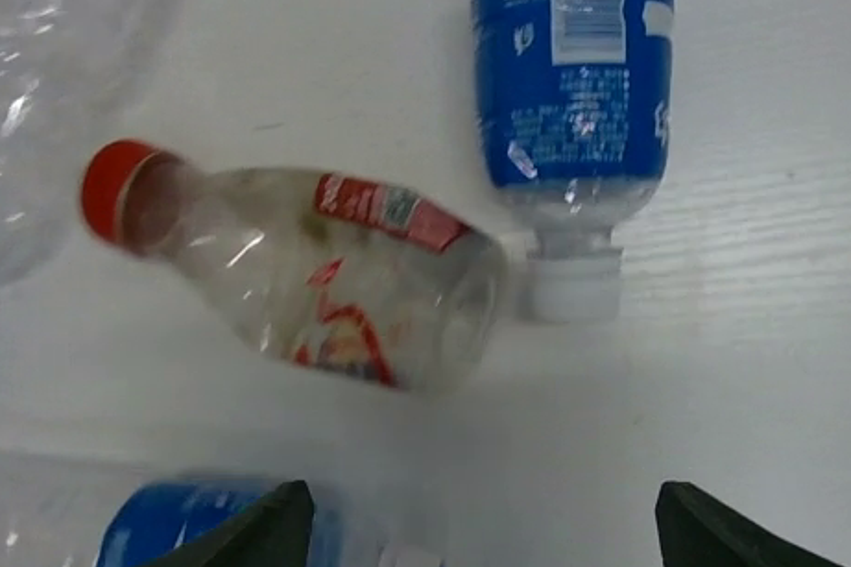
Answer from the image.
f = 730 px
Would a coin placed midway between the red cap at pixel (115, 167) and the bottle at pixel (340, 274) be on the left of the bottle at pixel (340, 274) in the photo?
yes
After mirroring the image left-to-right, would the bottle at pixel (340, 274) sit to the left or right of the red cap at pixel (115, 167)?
left
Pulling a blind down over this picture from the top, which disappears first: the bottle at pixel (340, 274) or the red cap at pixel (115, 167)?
the red cap
